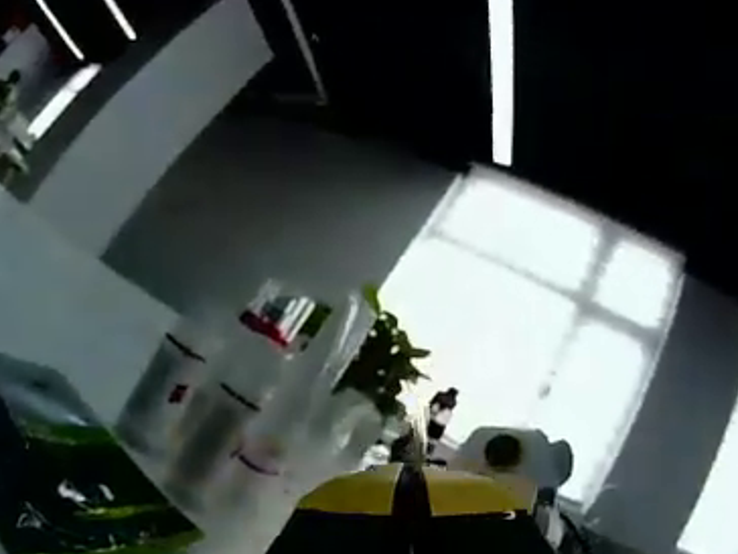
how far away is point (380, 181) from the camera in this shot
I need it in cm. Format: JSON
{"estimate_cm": 295}

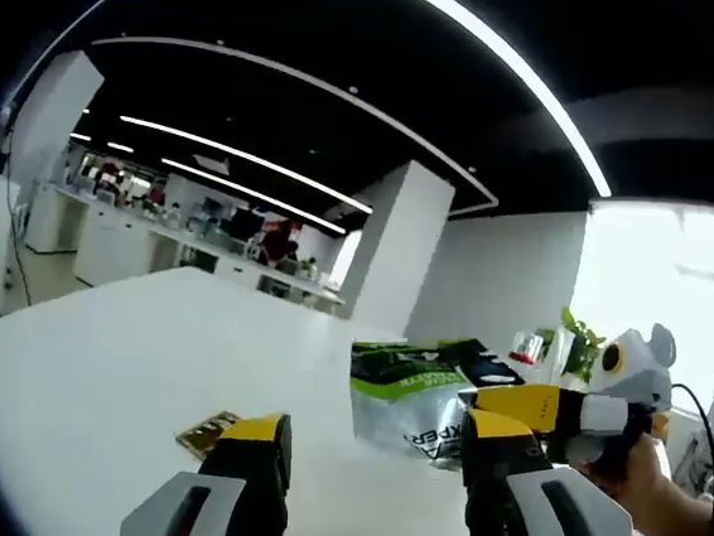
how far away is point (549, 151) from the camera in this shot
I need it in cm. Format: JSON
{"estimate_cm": 188}

